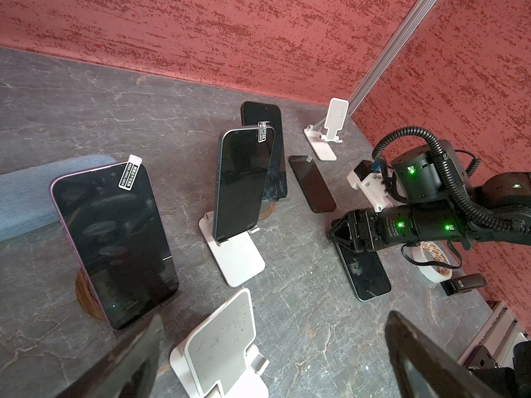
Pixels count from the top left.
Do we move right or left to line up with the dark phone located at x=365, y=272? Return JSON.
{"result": "right"}

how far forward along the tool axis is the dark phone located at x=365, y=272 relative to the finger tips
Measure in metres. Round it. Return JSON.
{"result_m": 0.26}

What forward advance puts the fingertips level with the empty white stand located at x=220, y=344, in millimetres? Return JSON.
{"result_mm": 55}

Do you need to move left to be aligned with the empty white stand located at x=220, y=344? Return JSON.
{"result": true}

